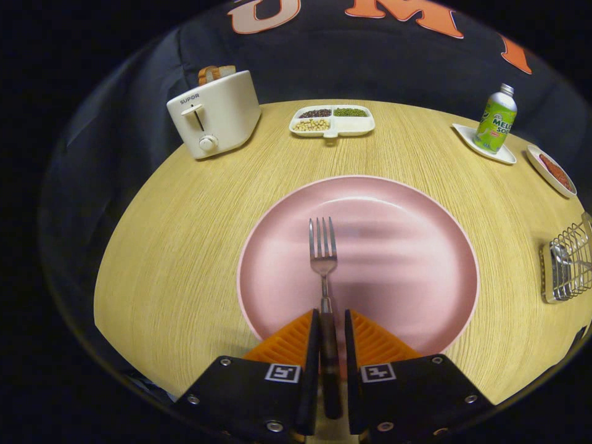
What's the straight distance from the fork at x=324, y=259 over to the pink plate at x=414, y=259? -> 85 mm
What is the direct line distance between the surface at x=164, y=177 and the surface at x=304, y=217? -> 357 mm
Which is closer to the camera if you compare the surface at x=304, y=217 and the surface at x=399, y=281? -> the surface at x=399, y=281
